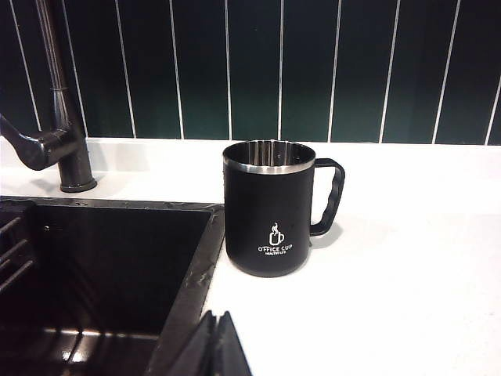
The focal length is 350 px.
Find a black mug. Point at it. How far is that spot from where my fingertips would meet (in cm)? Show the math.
Where the fingertips would meet: at (221, 325), depth ~ 9.6 cm
Black mug: at (269, 209), depth ~ 29.9 cm
Ahead = object depth - fingertip depth = 29.9 - 9.6 = 20.3 cm
Right of the fingertips ~ 2.1 cm
Down from the fingertips ~ -1.8 cm
Total distance = sqrt(ahead**2 + right**2 + down**2) = sqrt(20.3**2 + 2.1**2 + (-1.8)**2) = 20.5 cm
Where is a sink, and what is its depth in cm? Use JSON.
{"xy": [109, 266], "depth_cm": 48.8}
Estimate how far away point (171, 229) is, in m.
0.459
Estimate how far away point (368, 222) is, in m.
0.431
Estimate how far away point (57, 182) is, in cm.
54.4
